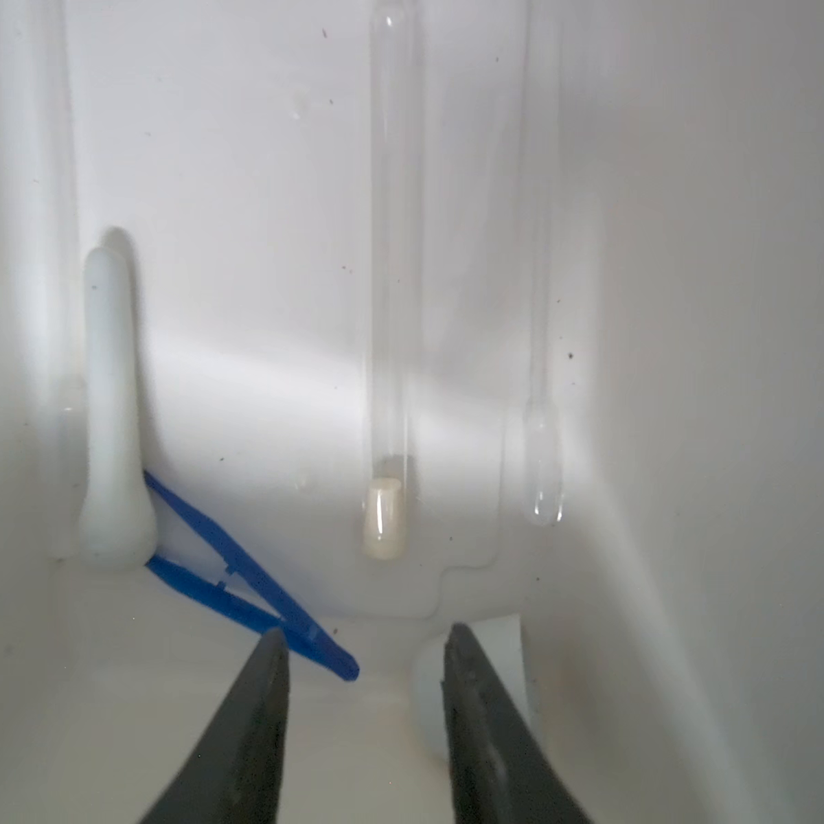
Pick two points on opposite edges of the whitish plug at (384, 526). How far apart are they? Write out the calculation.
True size ≈ 3.0 cm
Opposite edges: (384, 476), (384, 559)
Size in the image = 559 - 476 = 83 px
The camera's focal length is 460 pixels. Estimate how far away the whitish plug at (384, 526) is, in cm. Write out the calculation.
Depth = focal length * true size / size in the image = 460 * 3.0 / 83 = 16.6 cm
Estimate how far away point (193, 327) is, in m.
0.16
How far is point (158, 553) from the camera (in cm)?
17.6
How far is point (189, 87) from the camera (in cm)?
14.4
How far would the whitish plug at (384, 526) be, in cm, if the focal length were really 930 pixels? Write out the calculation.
Depth = focal length * true size / size in the image = 930 * 3.0 / 83 = 33.6 cm
